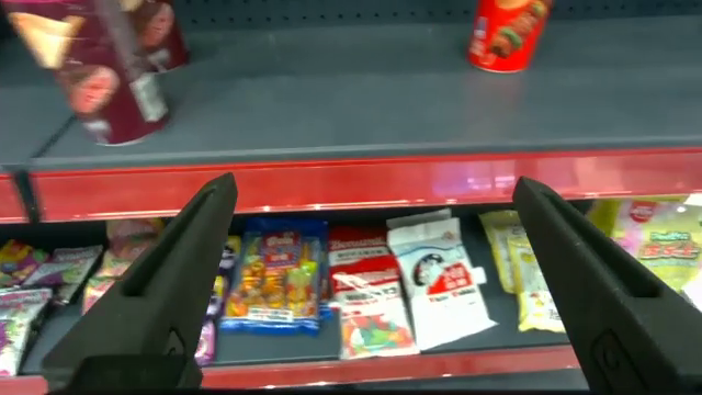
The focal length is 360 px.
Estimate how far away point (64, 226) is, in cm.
75.3
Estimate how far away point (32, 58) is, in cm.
43.3
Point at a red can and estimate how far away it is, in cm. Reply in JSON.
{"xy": [510, 20], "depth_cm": 35.2}
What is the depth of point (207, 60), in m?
0.42
